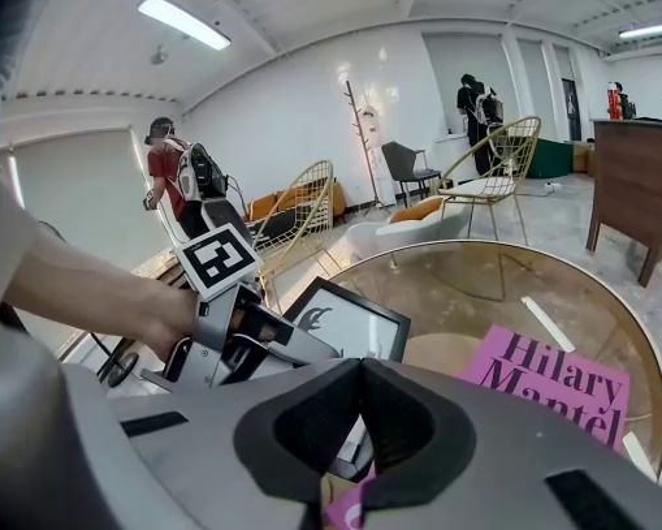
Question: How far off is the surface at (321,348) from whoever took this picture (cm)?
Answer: About 17.6 centimetres

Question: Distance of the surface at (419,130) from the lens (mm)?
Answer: About 2352 millimetres

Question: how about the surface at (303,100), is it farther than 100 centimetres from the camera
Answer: Yes

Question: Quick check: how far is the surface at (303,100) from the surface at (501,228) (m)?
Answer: About 3.135 metres

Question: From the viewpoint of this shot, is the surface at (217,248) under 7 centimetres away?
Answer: No

